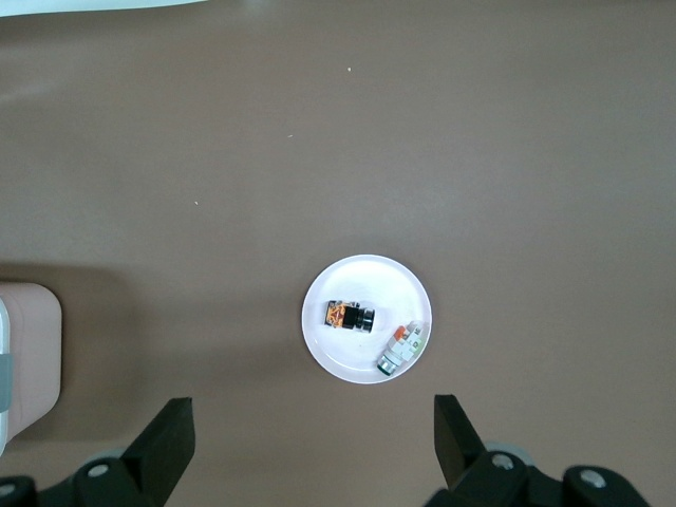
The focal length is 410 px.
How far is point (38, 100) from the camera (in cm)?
58.9
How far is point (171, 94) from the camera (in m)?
0.590
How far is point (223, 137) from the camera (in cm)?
59.1
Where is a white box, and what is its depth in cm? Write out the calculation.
Position in the image: (29, 308)
Edge pixels: (30, 283), (30, 424)
Size in the image = 424 − 283 = 141 px
Physical size ≈ 18.4 cm
Distance from the camera = focal length × physical size ÷ size in the image = 410 × 18.4 ÷ 141 = 53.5 cm
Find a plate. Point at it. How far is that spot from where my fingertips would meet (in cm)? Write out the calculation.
Where the fingertips would meet: at (313, 404), depth ≈ 16.4 cm
Plate: at (376, 282), depth ≈ 59.0 cm
Ahead = object depth − fingertip depth = 59.0 − 16.4 = 42.6 cm
Right of the fingertips ≈ 6.3 cm
Down from the fingertips ≈ -2.0 cm
Distance = √(ahead² + right² + down²) = √(42.6² + 6.3² + (-2.0)²) = 43.1 cm
